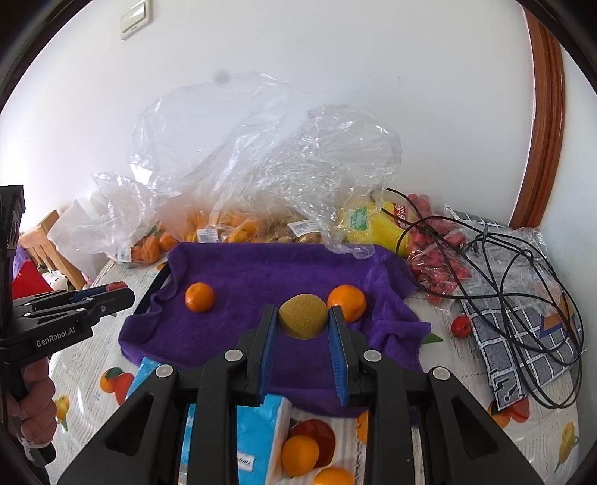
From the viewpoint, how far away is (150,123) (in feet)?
0.64

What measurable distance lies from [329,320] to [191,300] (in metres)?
0.23

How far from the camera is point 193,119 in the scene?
0.22m

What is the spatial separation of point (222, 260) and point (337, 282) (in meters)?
0.18

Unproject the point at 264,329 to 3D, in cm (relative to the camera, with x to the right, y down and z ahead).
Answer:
(-1.6, 3.2, 9.2)

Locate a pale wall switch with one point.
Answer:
(136,19)

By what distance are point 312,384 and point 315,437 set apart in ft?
0.19

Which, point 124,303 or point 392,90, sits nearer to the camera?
point 124,303

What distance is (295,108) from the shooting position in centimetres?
31.7

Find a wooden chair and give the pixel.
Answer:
(43,240)

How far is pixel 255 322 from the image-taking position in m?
0.27

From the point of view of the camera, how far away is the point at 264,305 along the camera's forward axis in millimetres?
290

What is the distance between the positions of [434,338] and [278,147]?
27.6cm

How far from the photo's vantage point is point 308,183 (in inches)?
9.83

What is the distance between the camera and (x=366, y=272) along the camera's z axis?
0.29 m

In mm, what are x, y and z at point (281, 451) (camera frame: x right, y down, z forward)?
(-18, 163, 138)

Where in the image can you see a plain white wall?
(298, 44)

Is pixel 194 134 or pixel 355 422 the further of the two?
pixel 194 134

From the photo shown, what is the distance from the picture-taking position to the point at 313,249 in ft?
1.05

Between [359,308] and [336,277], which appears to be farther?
[336,277]
